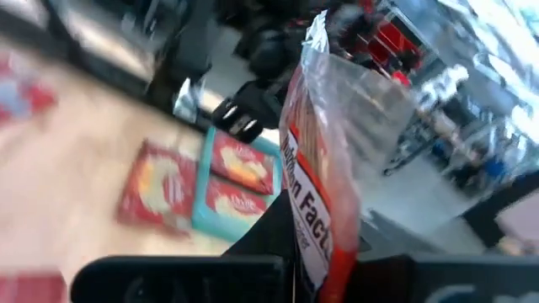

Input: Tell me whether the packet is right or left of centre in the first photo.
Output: left
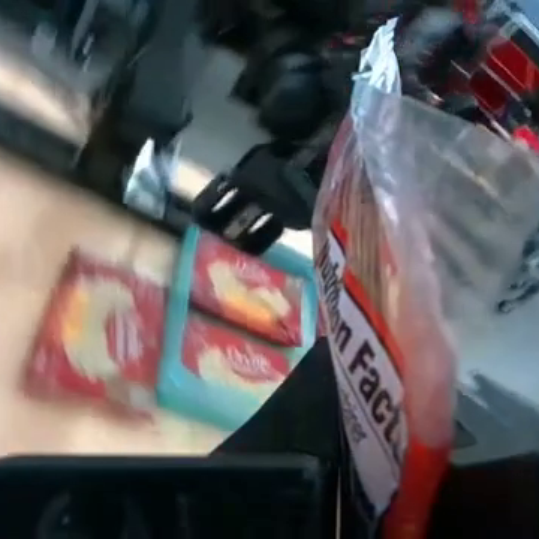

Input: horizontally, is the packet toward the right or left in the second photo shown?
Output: left
